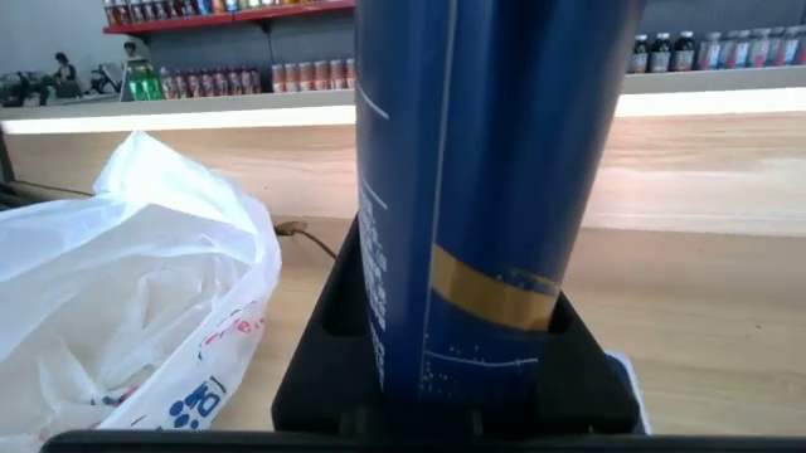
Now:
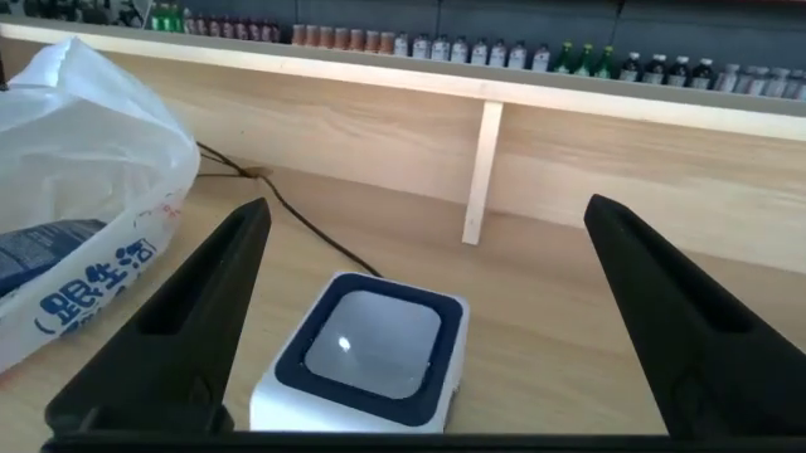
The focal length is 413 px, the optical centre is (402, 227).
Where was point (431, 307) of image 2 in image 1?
hidden
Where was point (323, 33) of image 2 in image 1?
[302, 69]
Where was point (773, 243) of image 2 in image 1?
out of view
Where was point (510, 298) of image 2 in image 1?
[612, 323]
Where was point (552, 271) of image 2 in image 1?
[641, 283]
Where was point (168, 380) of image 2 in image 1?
on the gripper
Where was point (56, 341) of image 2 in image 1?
out of view
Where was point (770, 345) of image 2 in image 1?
on the gripper
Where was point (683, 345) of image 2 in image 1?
on the gripper
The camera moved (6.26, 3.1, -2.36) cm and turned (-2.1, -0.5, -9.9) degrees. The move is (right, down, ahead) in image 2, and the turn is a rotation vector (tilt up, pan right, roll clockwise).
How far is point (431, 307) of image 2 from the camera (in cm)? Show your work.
In image 1: hidden, so can't triangulate
Estimated depth ≈ 24.8 cm
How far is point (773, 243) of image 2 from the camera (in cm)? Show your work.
In image 1: out of view, so can't triangulate
Estimated depth ≈ 39.8 cm
